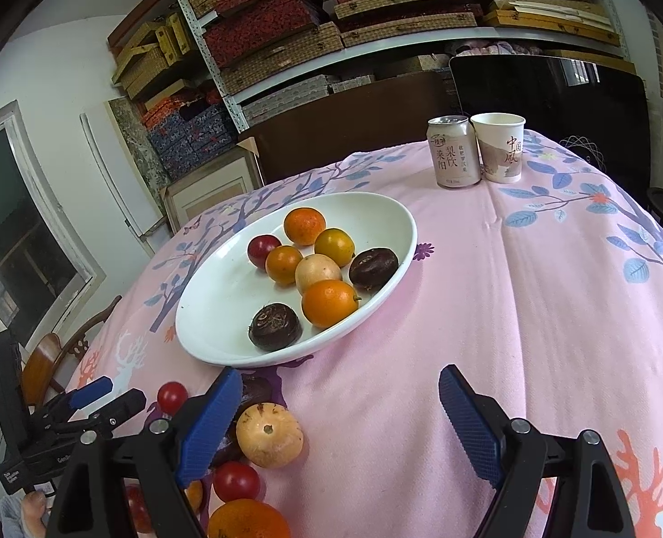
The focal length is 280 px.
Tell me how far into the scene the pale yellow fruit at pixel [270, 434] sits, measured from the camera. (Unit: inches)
About 5.3 in
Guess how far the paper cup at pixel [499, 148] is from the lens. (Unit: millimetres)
About 272 mm
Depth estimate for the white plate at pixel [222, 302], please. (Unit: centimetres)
About 29.7 cm
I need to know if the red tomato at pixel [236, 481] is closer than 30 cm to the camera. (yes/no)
Yes
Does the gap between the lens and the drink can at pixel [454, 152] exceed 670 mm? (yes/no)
No
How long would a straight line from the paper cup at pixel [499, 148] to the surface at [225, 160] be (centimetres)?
About 119.1 cm
